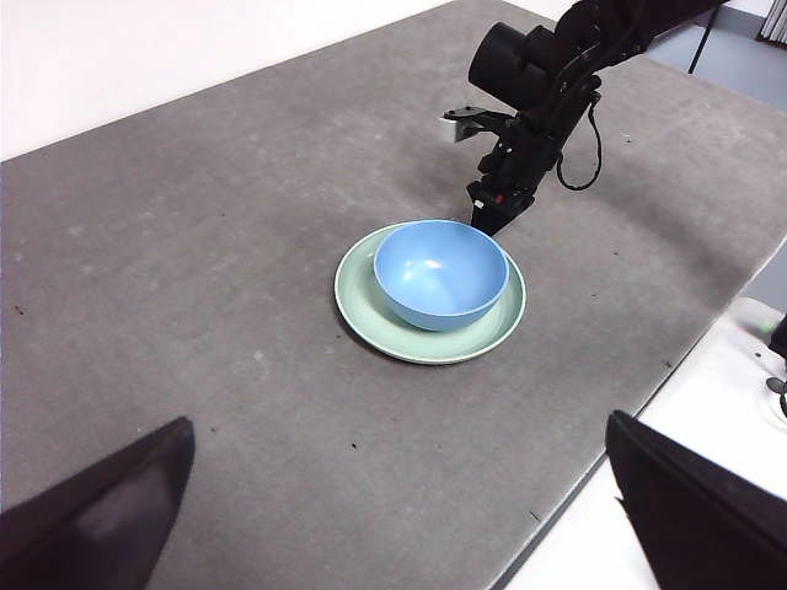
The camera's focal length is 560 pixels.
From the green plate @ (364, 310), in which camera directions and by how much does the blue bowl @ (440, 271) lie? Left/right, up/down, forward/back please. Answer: right by 3.2 inches, up by 1.7 inches, forward by 1.7 inches
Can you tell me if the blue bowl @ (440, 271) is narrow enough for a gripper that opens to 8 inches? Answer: yes
